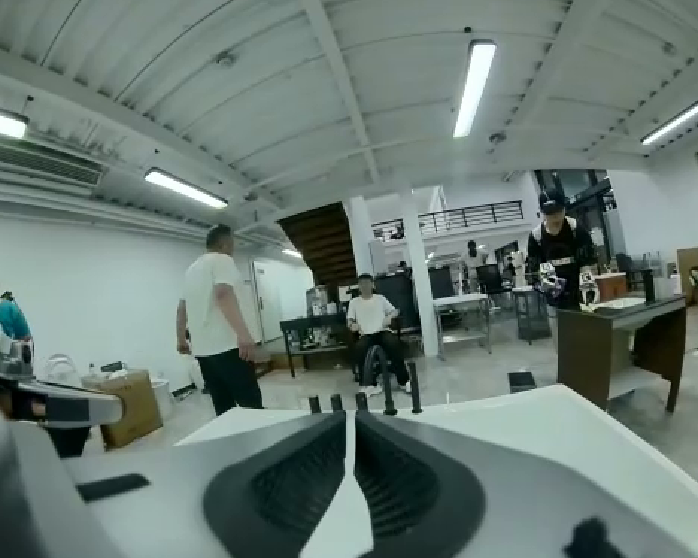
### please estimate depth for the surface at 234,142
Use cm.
It's 223.4 centimetres away.

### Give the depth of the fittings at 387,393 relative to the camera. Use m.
It's 0.757 metres away.

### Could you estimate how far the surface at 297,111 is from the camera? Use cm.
About 201.4 centimetres from the camera.

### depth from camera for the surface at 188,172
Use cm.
Approximately 244.7 centimetres.

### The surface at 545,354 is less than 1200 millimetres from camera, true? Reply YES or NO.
NO.

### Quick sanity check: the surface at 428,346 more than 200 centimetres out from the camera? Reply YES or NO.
YES.

